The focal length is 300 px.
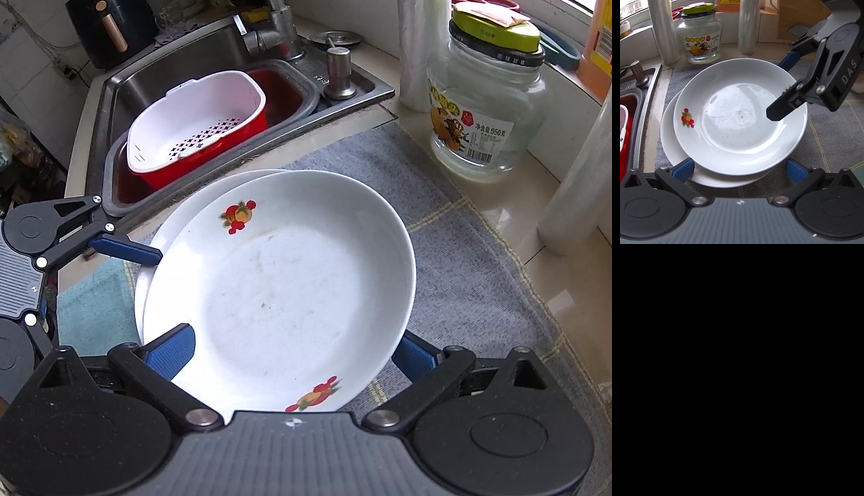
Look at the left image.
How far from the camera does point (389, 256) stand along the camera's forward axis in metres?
0.156

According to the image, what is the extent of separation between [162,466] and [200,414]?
0.052 ft

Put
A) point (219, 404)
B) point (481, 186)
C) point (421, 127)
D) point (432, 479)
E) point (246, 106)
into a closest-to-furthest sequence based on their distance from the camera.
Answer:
point (432, 479)
point (219, 404)
point (481, 186)
point (421, 127)
point (246, 106)

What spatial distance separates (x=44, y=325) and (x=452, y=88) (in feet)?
1.057

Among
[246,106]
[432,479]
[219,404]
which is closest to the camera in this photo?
[432,479]

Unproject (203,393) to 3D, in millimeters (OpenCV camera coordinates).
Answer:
(-54, 77, 145)

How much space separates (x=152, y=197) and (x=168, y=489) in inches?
12.81

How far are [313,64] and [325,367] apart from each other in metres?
0.425

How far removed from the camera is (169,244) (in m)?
0.209

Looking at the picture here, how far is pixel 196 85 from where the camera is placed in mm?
422

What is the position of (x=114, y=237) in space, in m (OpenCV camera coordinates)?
(-0.135, -0.008, 0.188)

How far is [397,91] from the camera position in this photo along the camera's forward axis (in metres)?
0.331

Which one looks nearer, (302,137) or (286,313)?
(286,313)

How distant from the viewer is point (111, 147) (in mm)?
417

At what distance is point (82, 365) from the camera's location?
0.066 m

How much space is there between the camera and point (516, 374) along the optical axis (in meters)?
0.073

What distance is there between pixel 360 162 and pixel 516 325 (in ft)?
0.643

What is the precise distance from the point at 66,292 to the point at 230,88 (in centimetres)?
37.2

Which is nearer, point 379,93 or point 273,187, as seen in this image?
point 273,187

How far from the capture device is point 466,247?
21.9cm

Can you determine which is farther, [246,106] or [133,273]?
[246,106]

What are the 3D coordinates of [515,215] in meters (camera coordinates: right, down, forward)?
(0.187, -0.031, 0.228)

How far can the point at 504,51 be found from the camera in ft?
0.482
